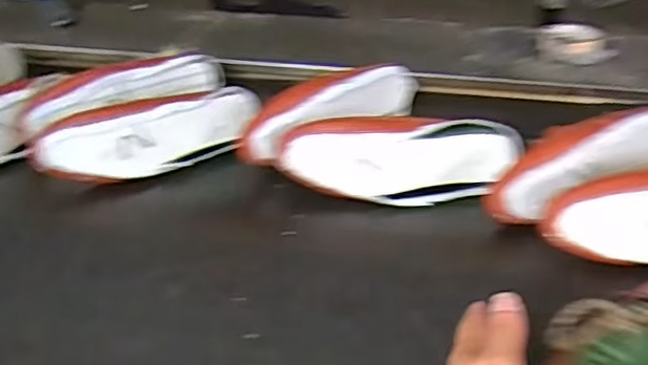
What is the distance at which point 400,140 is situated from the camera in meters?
0.732

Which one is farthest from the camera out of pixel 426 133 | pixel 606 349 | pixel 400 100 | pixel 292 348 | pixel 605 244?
pixel 400 100

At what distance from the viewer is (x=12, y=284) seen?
656 mm

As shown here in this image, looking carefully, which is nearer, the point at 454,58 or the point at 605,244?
the point at 605,244

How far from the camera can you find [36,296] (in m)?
0.640

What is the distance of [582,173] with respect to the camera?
698 mm

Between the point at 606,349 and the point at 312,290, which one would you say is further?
the point at 312,290

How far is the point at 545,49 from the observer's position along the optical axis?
0.981 metres

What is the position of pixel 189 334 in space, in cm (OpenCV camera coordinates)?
(-12.5, 14.1, 58.6)

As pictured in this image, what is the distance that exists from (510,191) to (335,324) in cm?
24.2

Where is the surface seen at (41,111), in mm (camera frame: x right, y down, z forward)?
(-378, -95, 846)

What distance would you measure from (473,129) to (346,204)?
175 millimetres

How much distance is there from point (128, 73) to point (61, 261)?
309 mm

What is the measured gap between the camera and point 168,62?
3.003 ft

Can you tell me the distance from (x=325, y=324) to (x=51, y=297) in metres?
0.278

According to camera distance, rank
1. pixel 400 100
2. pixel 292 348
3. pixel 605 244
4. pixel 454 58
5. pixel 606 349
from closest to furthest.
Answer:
1. pixel 606 349
2. pixel 292 348
3. pixel 605 244
4. pixel 400 100
5. pixel 454 58

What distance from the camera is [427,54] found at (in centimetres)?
101.6

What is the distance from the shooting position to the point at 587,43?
3.268 ft

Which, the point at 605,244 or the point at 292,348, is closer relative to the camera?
the point at 292,348

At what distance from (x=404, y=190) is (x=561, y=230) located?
17.5cm

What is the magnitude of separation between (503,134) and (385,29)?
0.400m

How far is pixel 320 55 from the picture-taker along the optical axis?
1.024m

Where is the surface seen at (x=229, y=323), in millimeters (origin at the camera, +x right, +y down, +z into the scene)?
(-89, 133, 595)
